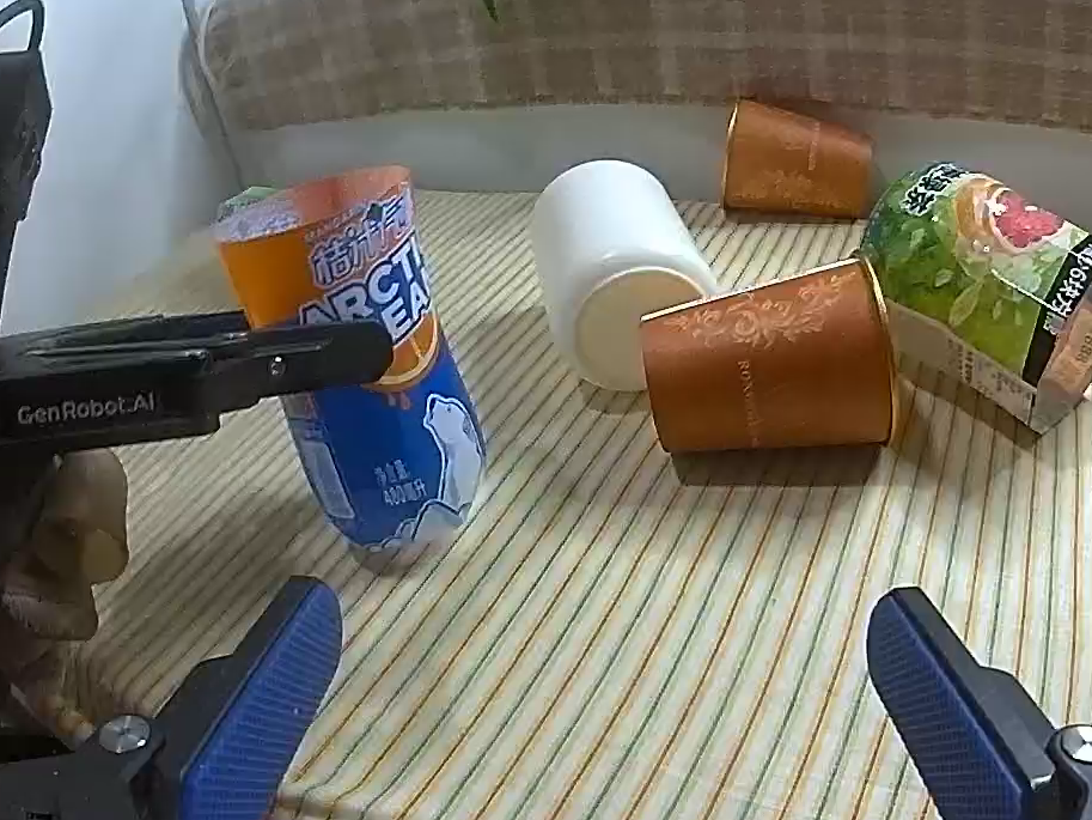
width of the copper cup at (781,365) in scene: 5.6 cm
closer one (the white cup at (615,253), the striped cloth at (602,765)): the striped cloth
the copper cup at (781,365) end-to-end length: 8.3 cm
